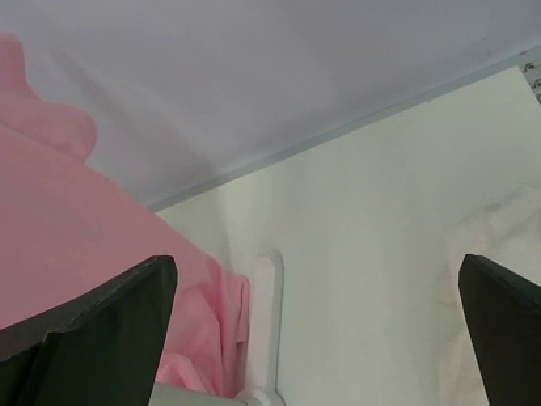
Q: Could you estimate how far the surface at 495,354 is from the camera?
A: Around 118 millimeters
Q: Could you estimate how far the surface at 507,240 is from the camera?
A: Around 389 millimeters
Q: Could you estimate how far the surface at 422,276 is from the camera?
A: Around 559 millimeters
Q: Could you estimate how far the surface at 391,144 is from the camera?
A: Around 659 millimeters
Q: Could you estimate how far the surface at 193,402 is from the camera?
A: Around 465 millimeters
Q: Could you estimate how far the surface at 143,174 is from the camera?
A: Around 761 millimeters
